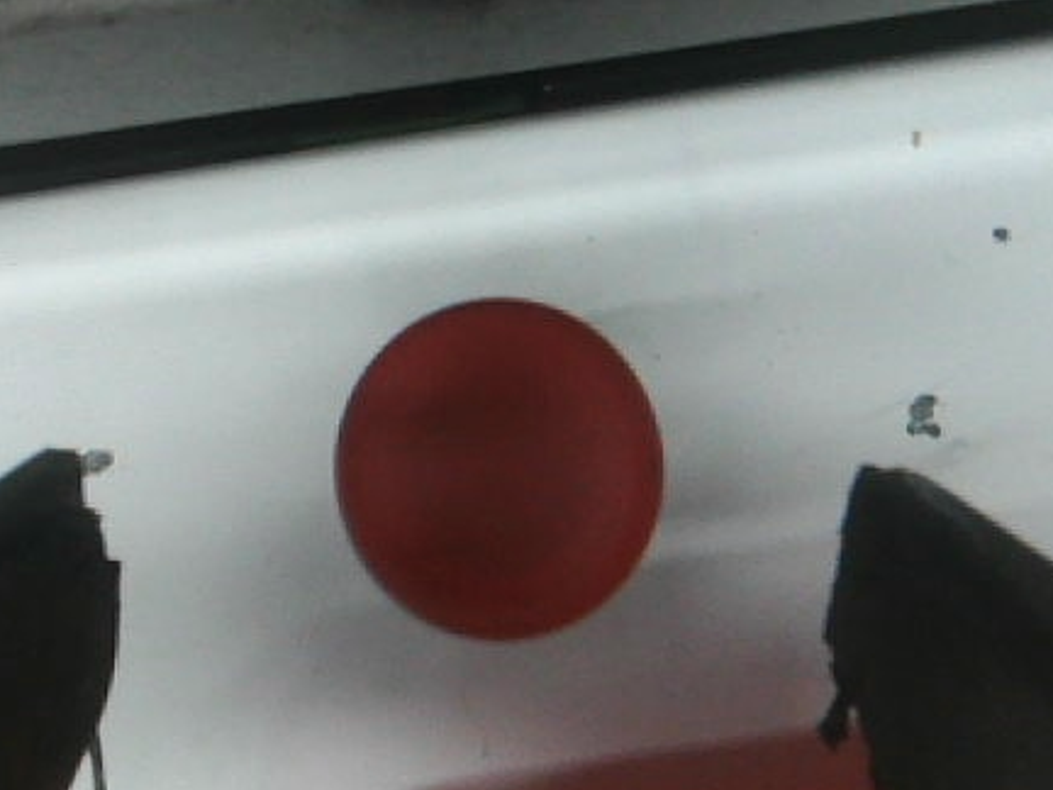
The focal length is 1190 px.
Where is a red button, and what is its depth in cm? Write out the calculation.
Location: (498, 466)
Endpoints: (499, 301), (499, 637)
Apparent span = 637 − 301 = 336 px
True span ≈ 4.0 cm
Depth = focal length × true span / apparent span = 1190 × 4.0 / 336 = 14.2 cm
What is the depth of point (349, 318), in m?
0.217
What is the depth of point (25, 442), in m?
0.215
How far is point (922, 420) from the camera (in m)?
0.211
